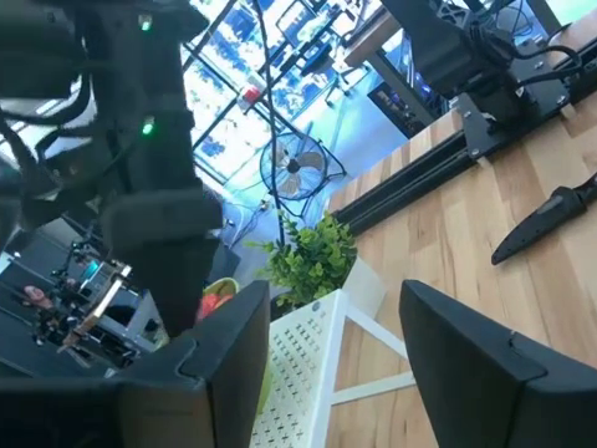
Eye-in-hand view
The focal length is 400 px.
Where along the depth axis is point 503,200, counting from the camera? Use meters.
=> 0.459 meters
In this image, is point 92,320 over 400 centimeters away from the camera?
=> no
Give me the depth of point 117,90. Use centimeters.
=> 23.1 centimeters
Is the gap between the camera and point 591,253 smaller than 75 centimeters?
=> yes
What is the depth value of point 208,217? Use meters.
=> 0.217 meters
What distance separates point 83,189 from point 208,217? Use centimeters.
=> 8.0 centimeters
